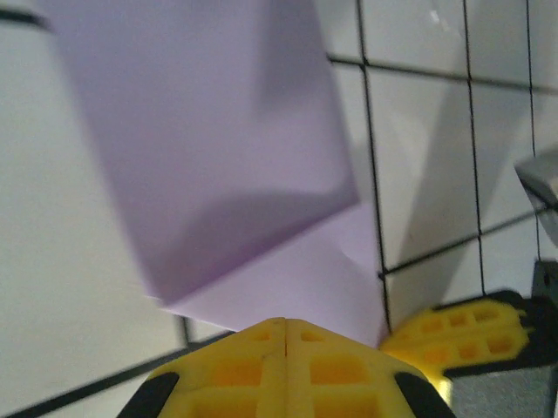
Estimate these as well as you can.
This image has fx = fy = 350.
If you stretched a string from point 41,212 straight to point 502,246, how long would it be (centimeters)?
27.3 centimeters.
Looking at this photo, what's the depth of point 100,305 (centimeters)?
9.7 centimeters.
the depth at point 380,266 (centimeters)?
16.7 centimeters.
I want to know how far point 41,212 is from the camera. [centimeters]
8.9 centimeters.
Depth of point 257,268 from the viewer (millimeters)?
127 millimeters.
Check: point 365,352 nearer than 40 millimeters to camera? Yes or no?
No.
